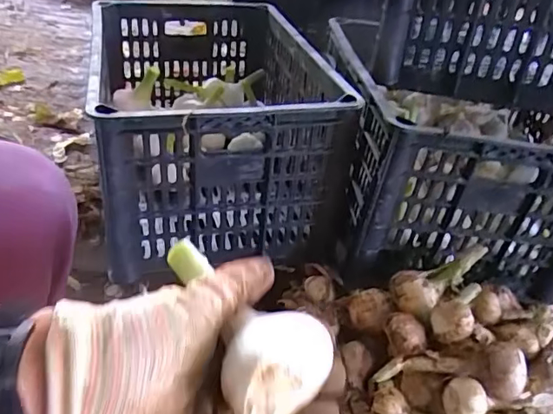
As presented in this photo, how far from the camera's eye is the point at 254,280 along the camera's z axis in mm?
296

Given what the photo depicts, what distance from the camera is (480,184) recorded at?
0.599 m

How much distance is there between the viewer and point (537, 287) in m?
0.689

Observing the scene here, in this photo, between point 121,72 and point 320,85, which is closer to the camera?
point 320,85

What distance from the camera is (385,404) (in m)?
0.544

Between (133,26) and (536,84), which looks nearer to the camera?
(536,84)

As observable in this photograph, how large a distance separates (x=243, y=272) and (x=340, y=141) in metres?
0.375

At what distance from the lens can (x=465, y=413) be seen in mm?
512

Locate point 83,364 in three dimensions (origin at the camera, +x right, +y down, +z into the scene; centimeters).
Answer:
(-8.6, 7.0, 23.2)

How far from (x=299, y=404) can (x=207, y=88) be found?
0.681 m

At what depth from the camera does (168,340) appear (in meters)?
0.247

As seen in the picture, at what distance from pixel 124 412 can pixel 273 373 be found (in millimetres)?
71

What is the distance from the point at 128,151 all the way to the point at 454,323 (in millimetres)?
377

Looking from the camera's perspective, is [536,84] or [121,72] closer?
[536,84]

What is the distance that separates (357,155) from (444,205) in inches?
4.75

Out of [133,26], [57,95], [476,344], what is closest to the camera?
[476,344]

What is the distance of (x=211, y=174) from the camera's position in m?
0.578

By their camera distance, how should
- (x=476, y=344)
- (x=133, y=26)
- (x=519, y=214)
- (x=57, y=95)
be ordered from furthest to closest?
(x=57, y=95)
(x=133, y=26)
(x=519, y=214)
(x=476, y=344)

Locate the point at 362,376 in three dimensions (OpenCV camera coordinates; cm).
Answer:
(9.9, 19.5, 60.7)

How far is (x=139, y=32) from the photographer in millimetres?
840

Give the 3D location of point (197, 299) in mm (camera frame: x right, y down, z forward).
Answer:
(-40, 47, 264)

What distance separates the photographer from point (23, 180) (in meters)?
0.359

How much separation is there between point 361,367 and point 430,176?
0.231 m
